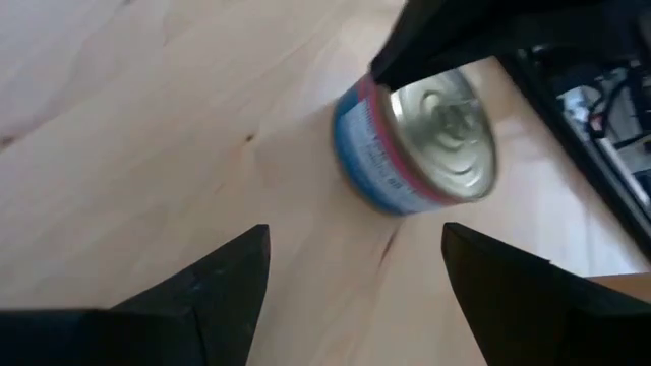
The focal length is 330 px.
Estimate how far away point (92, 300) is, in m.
0.093
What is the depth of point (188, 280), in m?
0.066
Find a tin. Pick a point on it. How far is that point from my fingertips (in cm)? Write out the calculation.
Where the fingertips would meet: pixel (356, 239), depth ~ 10.9 cm
Tin: pixel (417, 151), depth ~ 13.8 cm
Ahead = object depth - fingertip depth = 13.8 - 10.9 = 2.9 cm
Right of the fingertips ~ 2.8 cm
Down from the fingertips ~ -3.1 cm
Total distance = sqrt(ahead**2 + right**2 + down**2) = sqrt(2.9**2 + 2.8**2 + (-3.1)**2) = 5.1 cm
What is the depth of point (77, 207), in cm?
9.7
